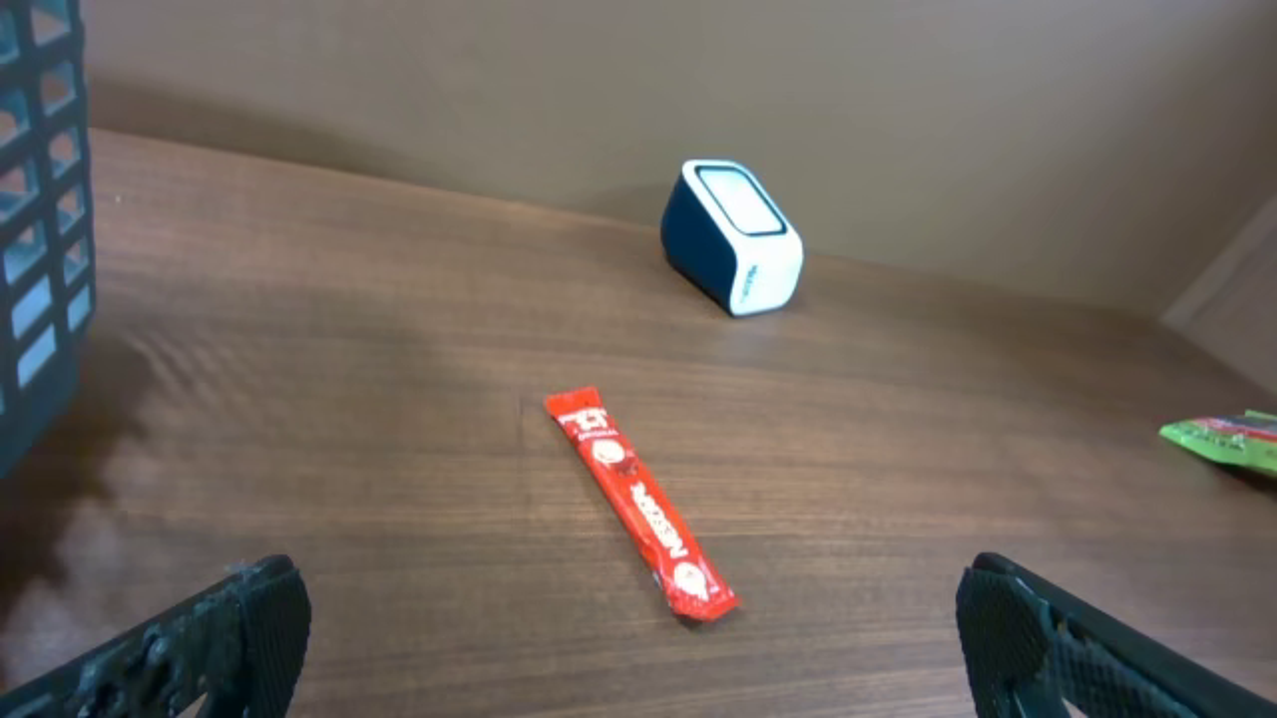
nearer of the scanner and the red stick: the red stick
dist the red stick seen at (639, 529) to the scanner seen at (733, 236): 0.28 metres
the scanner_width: 0.14 metres
